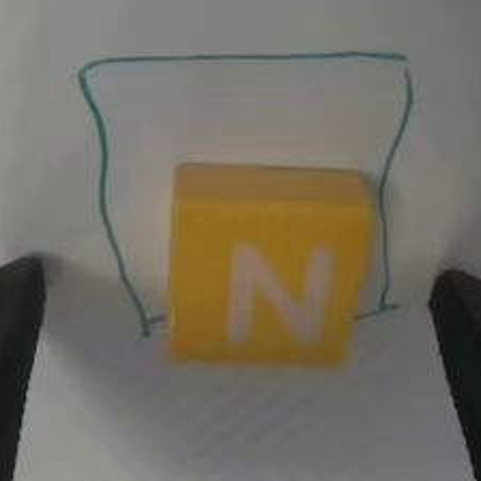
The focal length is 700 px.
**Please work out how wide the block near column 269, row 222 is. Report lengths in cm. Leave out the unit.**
3.0

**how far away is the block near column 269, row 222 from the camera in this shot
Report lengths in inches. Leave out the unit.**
4.1

